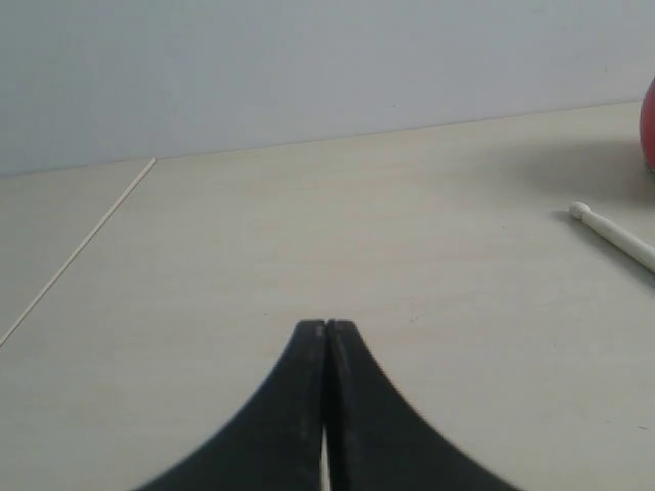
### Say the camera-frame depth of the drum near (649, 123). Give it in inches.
Approx. 18.0 inches.

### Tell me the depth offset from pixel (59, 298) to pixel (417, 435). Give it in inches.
Approx. -16.0 inches.

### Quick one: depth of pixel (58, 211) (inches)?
Approx. 25.1 inches.

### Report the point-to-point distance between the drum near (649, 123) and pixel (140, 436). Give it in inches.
Approx. 19.2 inches.

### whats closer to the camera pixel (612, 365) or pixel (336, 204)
Pixel (612, 365).

